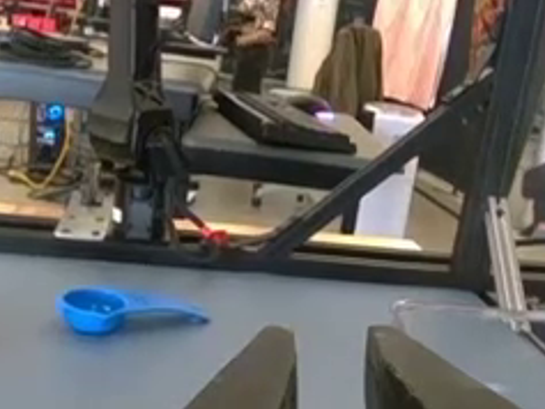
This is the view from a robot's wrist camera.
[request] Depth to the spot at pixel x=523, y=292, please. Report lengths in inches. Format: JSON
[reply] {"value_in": 29.4}
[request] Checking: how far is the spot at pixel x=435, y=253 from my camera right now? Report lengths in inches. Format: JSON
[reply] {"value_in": 33.8}
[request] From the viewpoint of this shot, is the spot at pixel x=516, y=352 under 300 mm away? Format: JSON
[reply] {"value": false}
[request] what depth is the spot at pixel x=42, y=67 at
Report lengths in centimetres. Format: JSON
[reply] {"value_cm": 114.8}
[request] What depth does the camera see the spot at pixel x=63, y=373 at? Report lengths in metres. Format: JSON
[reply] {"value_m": 0.511}
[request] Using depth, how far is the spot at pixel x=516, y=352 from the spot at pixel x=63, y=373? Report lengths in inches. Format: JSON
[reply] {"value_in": 15.0}
